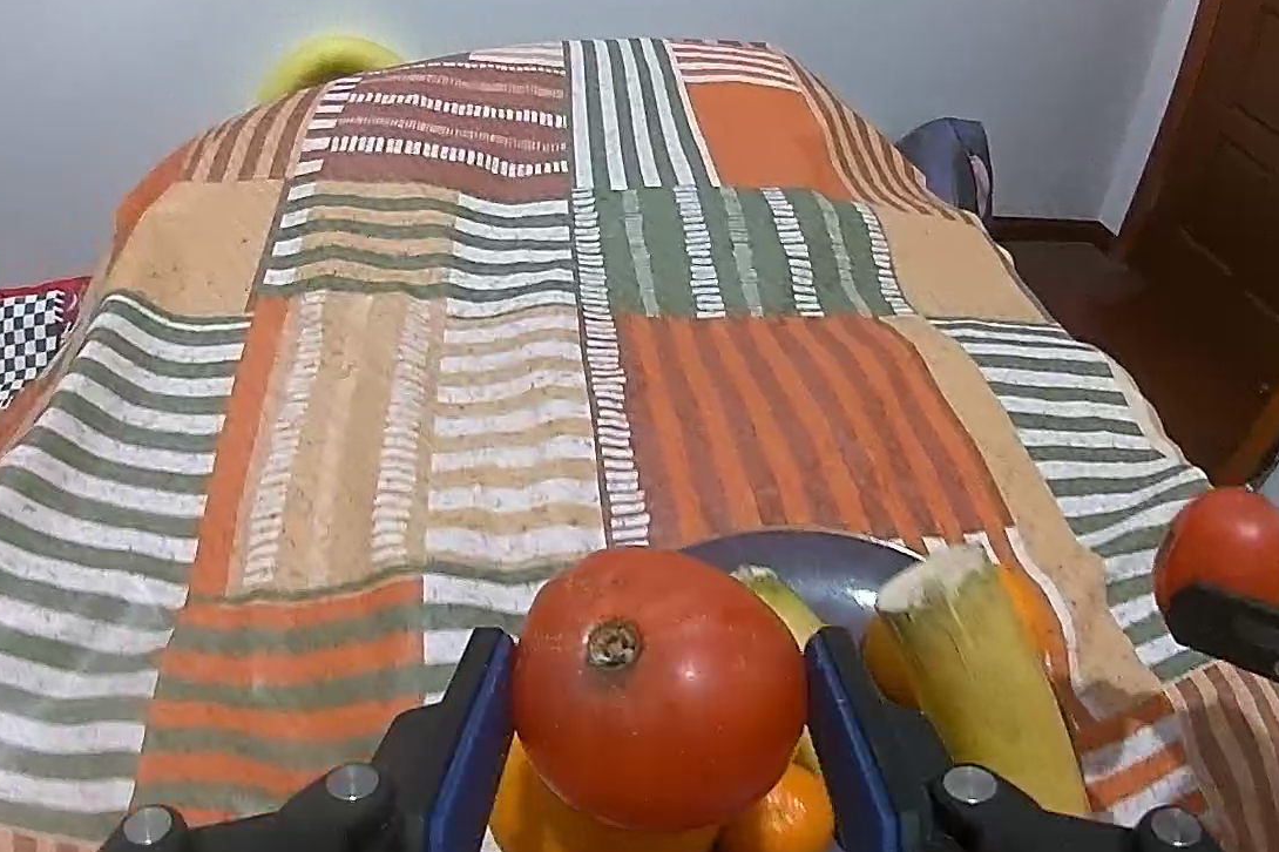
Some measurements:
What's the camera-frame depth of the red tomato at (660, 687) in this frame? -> Maybe 98 mm.
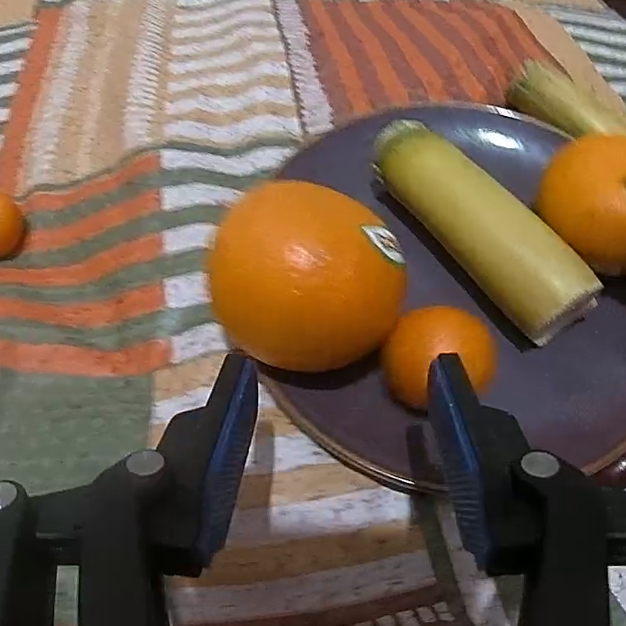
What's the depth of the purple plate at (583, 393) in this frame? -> Maybe 174 mm.
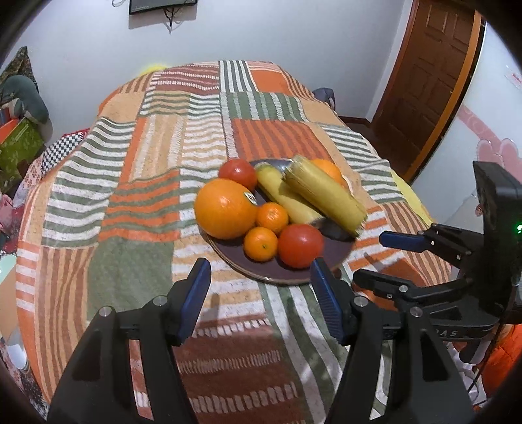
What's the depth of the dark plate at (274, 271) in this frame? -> Maybe 194 mm.
